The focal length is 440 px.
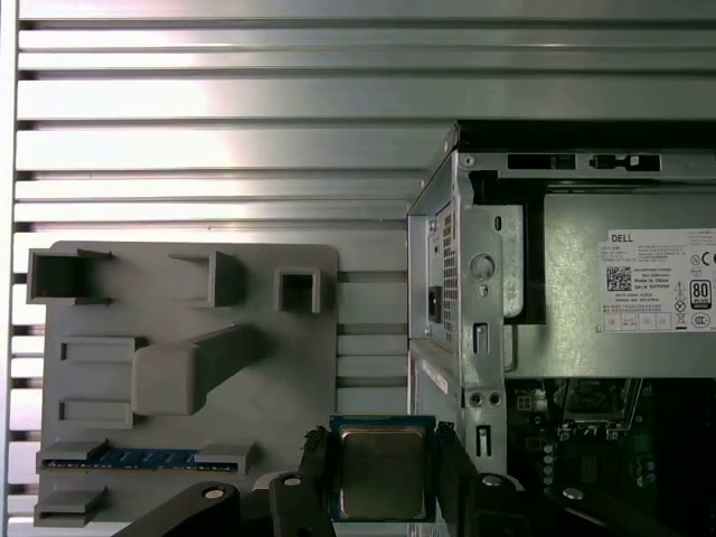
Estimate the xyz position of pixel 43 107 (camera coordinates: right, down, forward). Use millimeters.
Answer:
(-245, -129, 340)

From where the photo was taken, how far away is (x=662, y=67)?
1.128 feet

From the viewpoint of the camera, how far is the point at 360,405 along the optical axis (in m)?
0.333

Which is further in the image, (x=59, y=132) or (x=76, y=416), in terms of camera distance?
(x=59, y=132)

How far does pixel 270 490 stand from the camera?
0.106 meters

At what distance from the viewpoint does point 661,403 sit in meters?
0.319

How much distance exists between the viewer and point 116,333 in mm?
326

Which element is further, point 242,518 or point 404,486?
point 404,486

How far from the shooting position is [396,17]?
0.344 metres

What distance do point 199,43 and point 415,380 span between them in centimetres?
30.3

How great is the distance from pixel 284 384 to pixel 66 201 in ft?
0.720

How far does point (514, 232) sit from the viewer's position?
0.551ft

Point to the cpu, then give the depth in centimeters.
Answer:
(383, 471), 14.9 centimeters

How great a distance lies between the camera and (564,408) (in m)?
0.318

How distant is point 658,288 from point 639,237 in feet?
0.073

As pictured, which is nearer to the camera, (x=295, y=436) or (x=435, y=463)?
(x=435, y=463)

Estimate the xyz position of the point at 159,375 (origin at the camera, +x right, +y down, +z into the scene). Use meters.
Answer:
(-0.085, 0.044, 0.189)

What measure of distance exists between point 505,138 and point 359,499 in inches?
5.53
